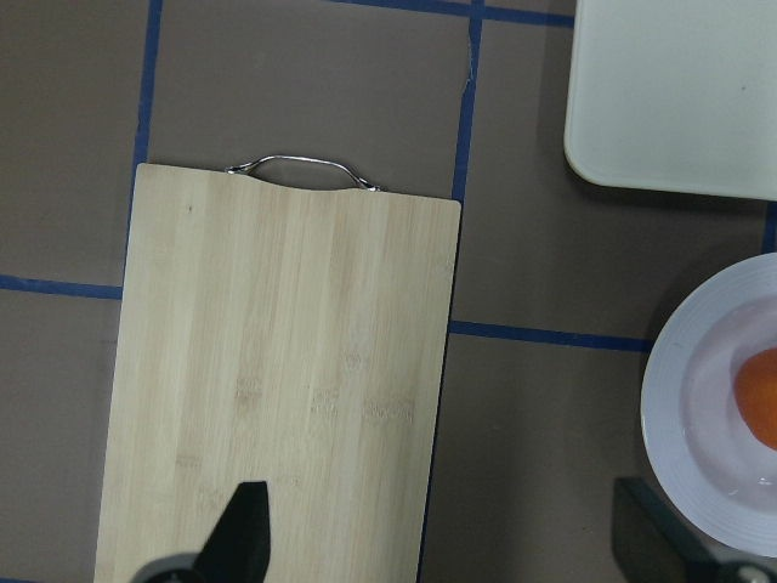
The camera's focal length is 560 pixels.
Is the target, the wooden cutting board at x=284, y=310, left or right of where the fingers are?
left
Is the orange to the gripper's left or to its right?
right
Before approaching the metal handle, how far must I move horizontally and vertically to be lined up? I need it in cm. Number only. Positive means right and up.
[-11.9, 12.4]
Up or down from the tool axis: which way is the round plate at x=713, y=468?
down
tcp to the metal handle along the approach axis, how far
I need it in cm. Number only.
27.2
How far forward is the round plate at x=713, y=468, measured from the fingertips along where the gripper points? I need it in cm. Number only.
24.3
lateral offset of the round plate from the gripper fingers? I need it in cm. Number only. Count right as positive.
22.5
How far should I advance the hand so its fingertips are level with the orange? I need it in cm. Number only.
23.5
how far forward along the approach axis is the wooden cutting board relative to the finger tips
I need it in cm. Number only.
25.9
